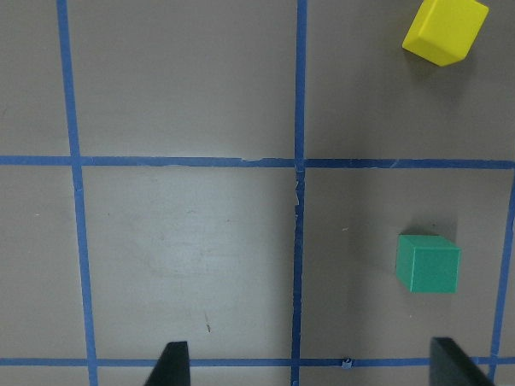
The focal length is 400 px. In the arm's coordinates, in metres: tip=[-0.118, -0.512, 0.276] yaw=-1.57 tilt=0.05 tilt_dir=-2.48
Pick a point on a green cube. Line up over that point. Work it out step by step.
Green cube: at (428, 258)
Going straight down, the gripper lands at: (281, 220)
Offset right in the picture ≈ 0.146 m
Offset up in the picture ≈ -0.033 m
Picture right, in the arm's axes = (cos(yaw), sin(yaw)) = (cos(-1.57), sin(-1.57)) = (0.001, -1.000)
Picture up, in the arm's axes = (-sin(yaw), cos(yaw)) = (1.000, 0.001)
Move = offset right × picture right + offset up × picture up = 0.146 × (0.001, -1.000) + (-0.033) × (1.000, 0.001) = (-0.033, -0.146) m
Target = tip + move = (-0.118, -0.512) + (-0.033, -0.146) = (-0.151, -0.658) m
Distance to move = √((-0.033)² + (-0.146)²) = 0.150 m
Lined up already (within 0.02 m)? 0.150 ≥ 0.02, so no
